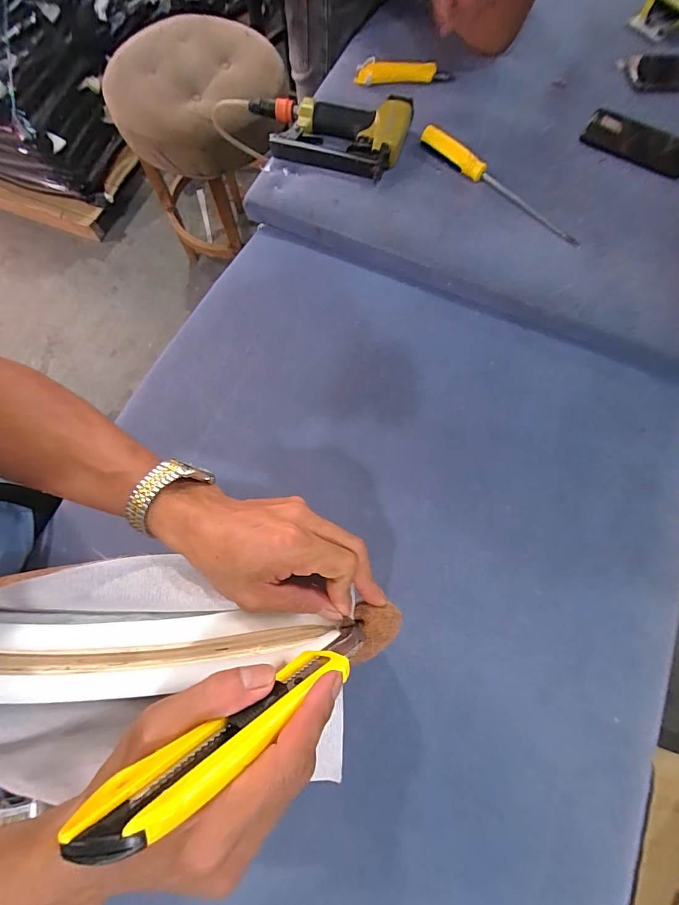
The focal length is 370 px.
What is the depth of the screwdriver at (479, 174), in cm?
52.2
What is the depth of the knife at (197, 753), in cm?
19.6
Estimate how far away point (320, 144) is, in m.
0.541
